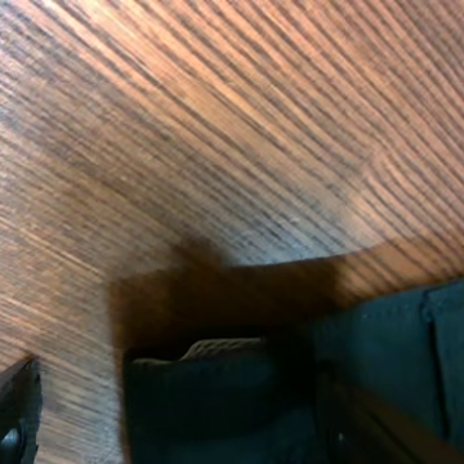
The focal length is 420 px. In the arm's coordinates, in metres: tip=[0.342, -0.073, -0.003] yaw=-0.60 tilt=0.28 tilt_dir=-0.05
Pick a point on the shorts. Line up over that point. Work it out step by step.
Shorts: at (218, 406)
Going straight down, the gripper lands at: (170, 363)
Offset right in the image ~ 0.012 m
Offset up in the image ~ -0.014 m
Image right, in the arm's axes = (cos(yaw), sin(yaw)) = (cos(-0.60), sin(-0.60)) = (0.825, -0.565)
Image up, in the arm's axes = (-sin(yaw), cos(yaw)) = (0.565, 0.825)
Move = offset right * image right + offset up * image up = 0.012 * (0.825, -0.565) + (-0.014) * (0.565, 0.825) = (0.002, -0.018) m
Goal = tip + move = (0.342, -0.073) + (0.002, -0.018) = (0.344, -0.091) m
Length of the move = sqrt(0.002**2 + (-0.018)**2) = 0.018 m
Lined up already (within 0.02 m)? 0.018 < 0.02, so yes
